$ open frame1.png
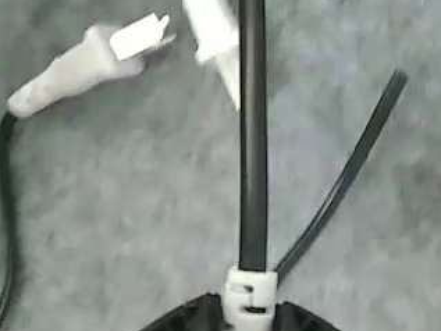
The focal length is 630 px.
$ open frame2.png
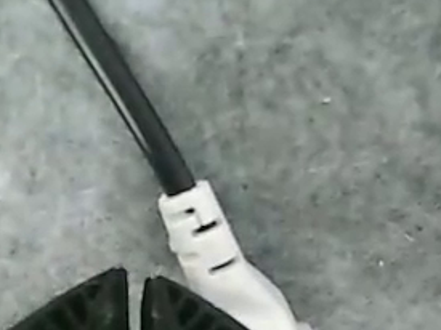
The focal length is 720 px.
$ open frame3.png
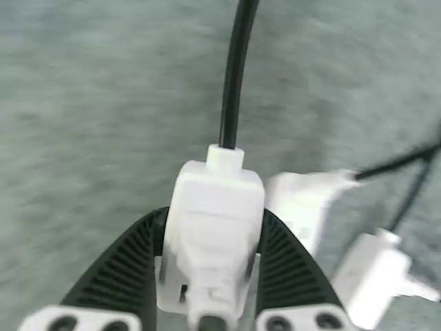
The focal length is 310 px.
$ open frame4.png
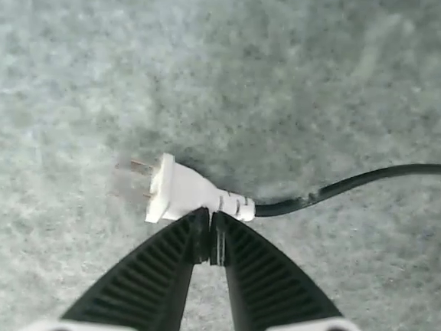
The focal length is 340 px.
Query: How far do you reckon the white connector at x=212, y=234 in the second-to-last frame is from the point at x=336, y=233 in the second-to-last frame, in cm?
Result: 12.5 centimeters.
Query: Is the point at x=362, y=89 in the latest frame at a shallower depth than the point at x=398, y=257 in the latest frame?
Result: Yep.
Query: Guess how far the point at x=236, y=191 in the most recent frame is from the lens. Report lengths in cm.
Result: 13.3 centimeters.
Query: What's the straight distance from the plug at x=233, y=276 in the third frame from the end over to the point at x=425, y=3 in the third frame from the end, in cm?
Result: 5.5 centimeters.
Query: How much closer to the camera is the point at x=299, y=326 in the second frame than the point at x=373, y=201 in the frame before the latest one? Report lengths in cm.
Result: 7.4 centimeters.
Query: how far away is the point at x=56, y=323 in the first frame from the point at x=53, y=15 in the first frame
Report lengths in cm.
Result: 10.0 centimeters.
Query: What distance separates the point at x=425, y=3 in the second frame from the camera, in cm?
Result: 11.8 centimeters.
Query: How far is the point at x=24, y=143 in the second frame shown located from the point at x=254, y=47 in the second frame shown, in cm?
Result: 4.2 centimeters.
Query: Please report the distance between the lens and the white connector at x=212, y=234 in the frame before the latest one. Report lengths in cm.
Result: 10.9 centimeters.
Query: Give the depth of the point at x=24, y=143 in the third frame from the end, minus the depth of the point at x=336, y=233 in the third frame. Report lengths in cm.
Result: -8.2 centimeters.
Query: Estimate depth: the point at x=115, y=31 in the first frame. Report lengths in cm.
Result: 18.5 centimeters.
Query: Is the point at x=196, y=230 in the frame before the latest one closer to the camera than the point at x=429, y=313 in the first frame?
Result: Yep.
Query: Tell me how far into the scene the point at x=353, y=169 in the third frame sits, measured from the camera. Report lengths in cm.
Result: 20.5 centimeters.
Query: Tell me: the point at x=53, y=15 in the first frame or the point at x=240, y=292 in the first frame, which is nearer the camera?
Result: The point at x=240, y=292 in the first frame.
